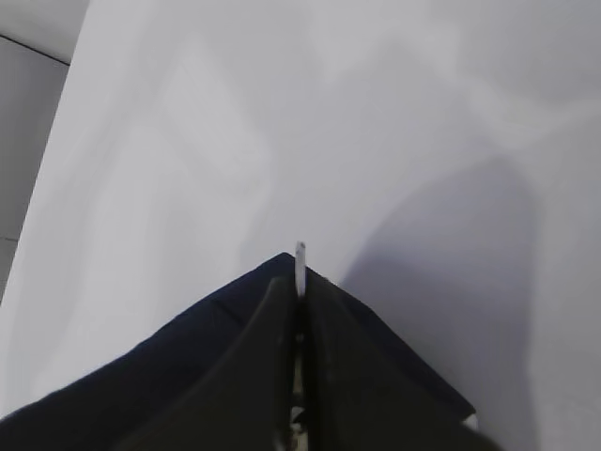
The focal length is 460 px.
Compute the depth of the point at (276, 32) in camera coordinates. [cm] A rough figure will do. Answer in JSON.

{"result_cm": 41}

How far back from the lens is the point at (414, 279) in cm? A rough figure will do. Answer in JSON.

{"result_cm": 29}

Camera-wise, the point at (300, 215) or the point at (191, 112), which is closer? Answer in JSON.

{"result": "point at (300, 215)"}

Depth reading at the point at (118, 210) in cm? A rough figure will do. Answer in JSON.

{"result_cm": 48}

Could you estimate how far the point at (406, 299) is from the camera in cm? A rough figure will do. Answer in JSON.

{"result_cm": 29}

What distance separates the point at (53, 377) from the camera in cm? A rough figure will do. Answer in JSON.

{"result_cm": 48}

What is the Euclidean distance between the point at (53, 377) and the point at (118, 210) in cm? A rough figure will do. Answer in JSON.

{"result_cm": 18}

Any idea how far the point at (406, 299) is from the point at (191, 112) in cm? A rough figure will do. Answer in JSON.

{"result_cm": 29}

